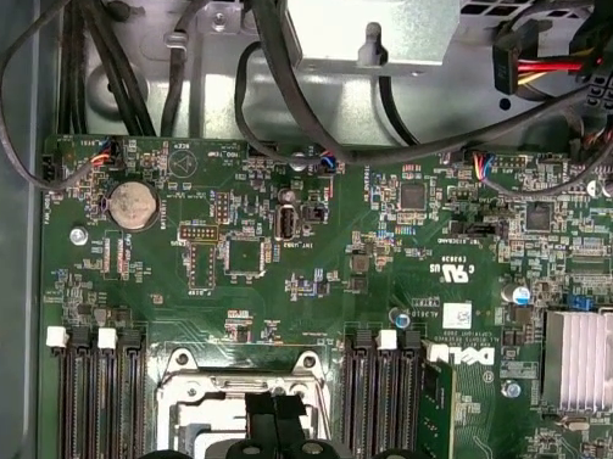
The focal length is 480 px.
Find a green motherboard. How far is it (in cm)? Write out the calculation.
Pixel: (216, 251)
Opposite edges: (42, 318), (550, 318)
Size in pixels = 550 - 42 = 508 px
True size: about 22.7 cm
Depth = focal length * true size / size in pixels = 480 * 22.7 / 508 = 21.4 cm
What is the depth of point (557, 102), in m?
0.19
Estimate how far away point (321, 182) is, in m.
0.21
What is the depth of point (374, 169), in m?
0.21
